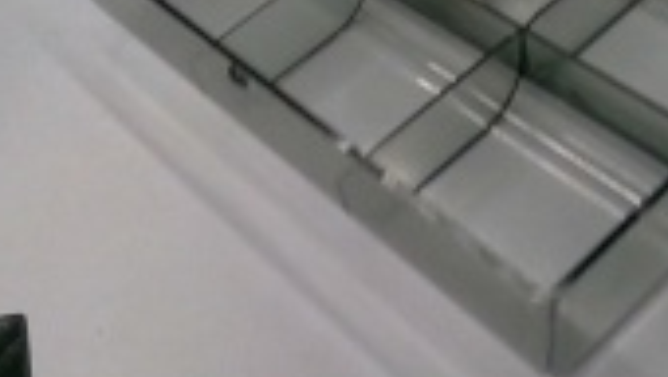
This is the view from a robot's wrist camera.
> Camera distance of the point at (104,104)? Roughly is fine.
I'd say 26 centimetres.
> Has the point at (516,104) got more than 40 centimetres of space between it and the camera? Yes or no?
no
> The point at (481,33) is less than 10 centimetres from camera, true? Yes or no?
no
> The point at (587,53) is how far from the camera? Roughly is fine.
It's 24 centimetres away.
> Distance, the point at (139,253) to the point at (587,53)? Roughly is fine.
Approximately 13 centimetres.
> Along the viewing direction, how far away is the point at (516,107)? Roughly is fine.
The point at (516,107) sits about 22 centimetres away.
